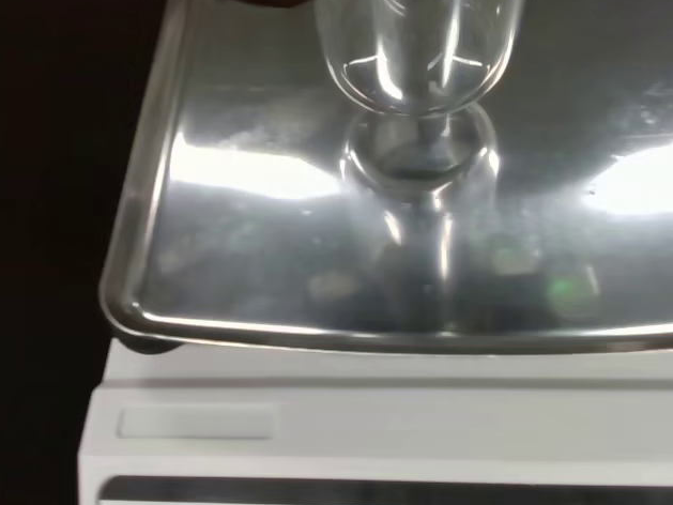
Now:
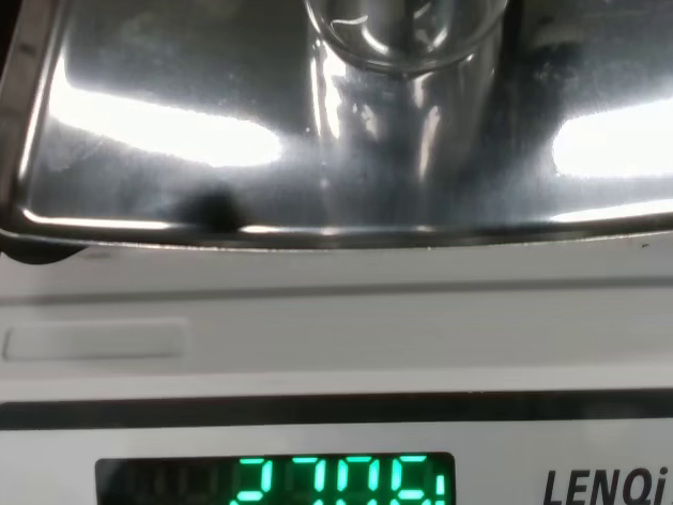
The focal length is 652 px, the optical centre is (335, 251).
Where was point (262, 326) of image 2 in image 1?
[338, 415]
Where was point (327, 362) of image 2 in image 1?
[397, 450]
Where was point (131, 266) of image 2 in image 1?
[225, 355]
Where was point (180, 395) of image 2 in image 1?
[266, 475]
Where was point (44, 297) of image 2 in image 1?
[152, 381]
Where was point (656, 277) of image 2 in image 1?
out of view
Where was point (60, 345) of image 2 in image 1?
[165, 425]
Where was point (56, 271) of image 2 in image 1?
[161, 357]
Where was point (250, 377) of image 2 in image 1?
[328, 461]
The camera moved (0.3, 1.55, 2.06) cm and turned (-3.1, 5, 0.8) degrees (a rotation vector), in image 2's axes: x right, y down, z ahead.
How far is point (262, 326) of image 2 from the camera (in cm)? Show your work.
In image 1: (338, 415)
Lens distortion: small
Corrected for the turn = (338, 415) rotated by (3.1, -5, -0.8) degrees = (283, 379)
Parallax in y = 379 - 326 = 53 px
Pixels from centre = 379 - 251 = 128 px
Depth = (focal length × move down - pixels from centre × move ahead) / parallax = (652 × 1.55 - 128 × 2.06) / 53 = (1010.6 - 263.68) / 53 = 746.92 / 53 = 14.1 cm
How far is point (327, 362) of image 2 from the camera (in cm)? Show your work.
In image 1: (397, 450)
Lens distortion: small
Corrected for the turn = (397, 450) rotated by (3.1, -5, -0.8) degrees = (342, 411)
Parallax in y = 411 - 362 = 49 px
Pixels from centre = 411 - 251 = 160 px
Depth = (focal length × move down - pixels from centre × move ahead) / parallax = (652 × 1.55 - 160 × 2.06) / 49 = (1010.6 - 329.6) / 49 = 681 / 49 = 13.9 cm
